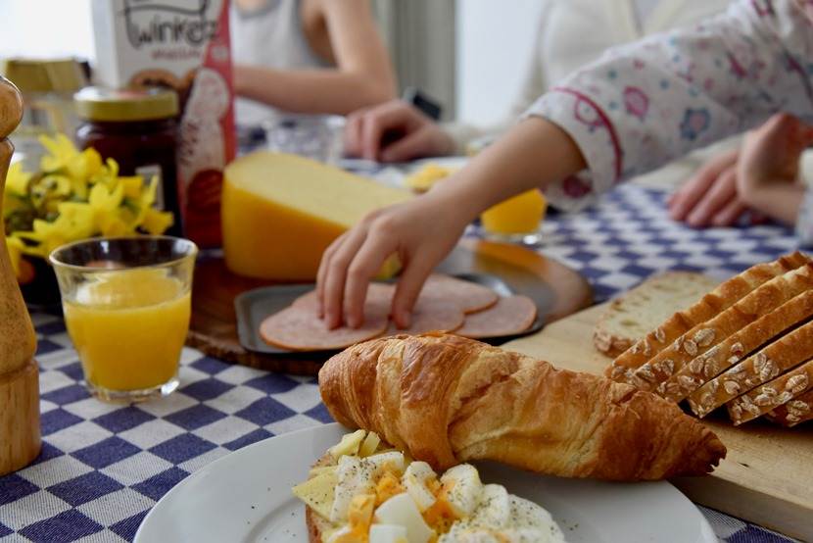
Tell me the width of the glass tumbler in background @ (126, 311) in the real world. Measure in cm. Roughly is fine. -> 9cm
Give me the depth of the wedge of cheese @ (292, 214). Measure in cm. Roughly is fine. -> 94cm
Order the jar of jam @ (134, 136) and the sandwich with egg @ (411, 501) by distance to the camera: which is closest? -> the sandwich with egg
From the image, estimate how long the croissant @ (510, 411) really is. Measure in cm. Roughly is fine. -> 18cm
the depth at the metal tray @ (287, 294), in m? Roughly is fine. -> 0.88m
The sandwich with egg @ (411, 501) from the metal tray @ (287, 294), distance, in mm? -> 333mm
